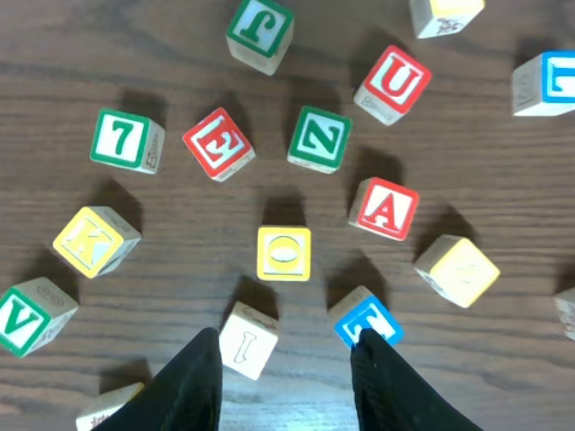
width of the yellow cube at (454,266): 38 mm
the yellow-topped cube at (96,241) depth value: 220 mm
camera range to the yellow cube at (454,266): 223 mm
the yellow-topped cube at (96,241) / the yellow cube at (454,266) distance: 203 mm
